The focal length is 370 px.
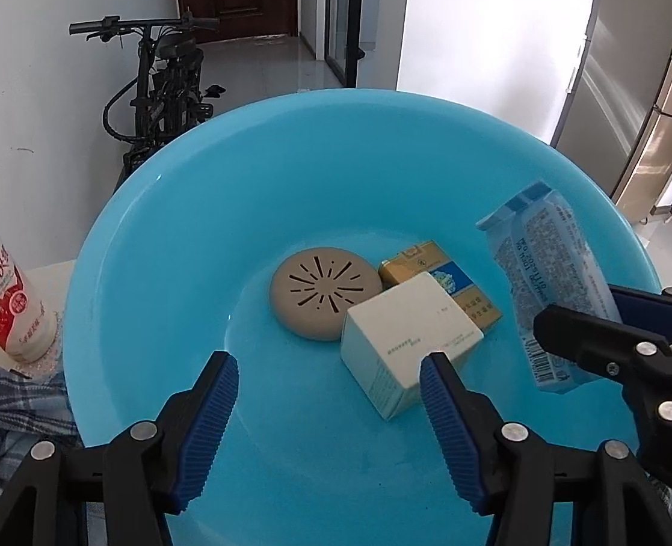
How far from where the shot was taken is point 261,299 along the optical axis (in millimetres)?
256

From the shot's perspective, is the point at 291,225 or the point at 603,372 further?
the point at 291,225

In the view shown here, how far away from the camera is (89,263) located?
142mm

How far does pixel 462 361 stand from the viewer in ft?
0.671

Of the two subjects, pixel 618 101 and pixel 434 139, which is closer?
pixel 434 139

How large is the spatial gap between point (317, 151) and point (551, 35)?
1675 millimetres

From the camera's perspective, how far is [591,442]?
14.4 cm

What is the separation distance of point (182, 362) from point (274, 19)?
4.012 m

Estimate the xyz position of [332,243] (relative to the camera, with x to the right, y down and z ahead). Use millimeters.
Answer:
(-3, -23, 281)

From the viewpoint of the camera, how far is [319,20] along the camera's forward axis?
8.344ft

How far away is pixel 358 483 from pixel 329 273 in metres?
0.146

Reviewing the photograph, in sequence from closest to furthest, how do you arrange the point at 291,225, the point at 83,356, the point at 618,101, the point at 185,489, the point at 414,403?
the point at 185,489
the point at 83,356
the point at 414,403
the point at 291,225
the point at 618,101

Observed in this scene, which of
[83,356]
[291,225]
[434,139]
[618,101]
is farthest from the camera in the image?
[618,101]

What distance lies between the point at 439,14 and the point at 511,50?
0.391 meters

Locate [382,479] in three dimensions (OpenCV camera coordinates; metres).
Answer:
(0.028, 0.122, 0.193)

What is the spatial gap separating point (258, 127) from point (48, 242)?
42.18 inches

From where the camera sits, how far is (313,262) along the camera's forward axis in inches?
10.61

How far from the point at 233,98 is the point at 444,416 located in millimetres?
2552

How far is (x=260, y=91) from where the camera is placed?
7.590 ft

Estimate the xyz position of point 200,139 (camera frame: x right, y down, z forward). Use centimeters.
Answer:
(-7.8, -7.7, 19.3)

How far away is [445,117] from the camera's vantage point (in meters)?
0.228

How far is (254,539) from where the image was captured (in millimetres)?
113

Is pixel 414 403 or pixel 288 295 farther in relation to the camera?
pixel 288 295
